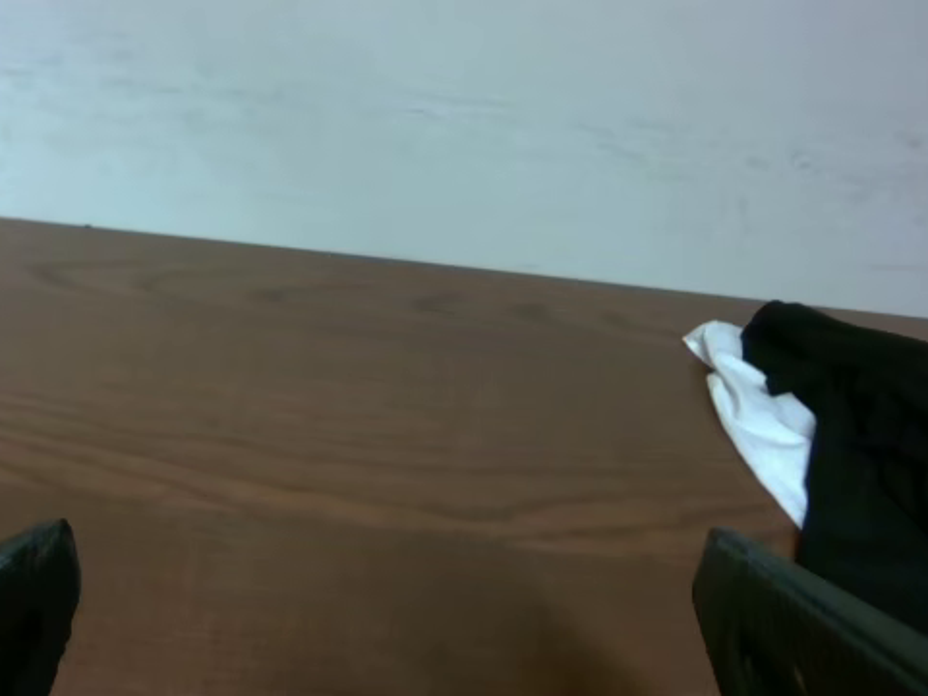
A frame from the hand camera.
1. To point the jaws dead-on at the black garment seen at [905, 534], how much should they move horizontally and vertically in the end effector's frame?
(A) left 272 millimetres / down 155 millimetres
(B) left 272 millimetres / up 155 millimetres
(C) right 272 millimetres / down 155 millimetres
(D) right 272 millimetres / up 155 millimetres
(C) right 272 millimetres / down 155 millimetres
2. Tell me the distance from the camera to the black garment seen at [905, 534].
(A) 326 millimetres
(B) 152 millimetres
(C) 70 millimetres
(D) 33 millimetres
(A) 326 millimetres
